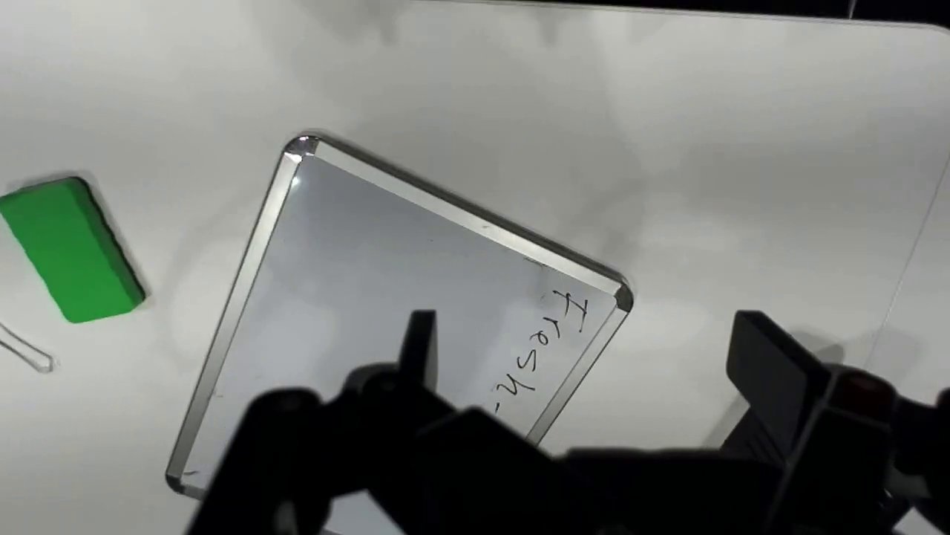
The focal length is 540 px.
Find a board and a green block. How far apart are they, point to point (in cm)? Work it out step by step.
Board: pixel (374, 247), depth ≈ 40.0 cm
Green block: pixel (50, 212), depth ≈ 37.4 cm
Offset in the image plane ≈ 21.8 cm
Depth offset = 40.0 - 37.4 = 2.6 cm
Distance = √(offset in the image plane² + depth offset²) = √(21.8² + 2.6²) = 22.0 cm
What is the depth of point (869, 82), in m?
0.36
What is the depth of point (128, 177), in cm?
38.1
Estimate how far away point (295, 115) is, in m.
0.36
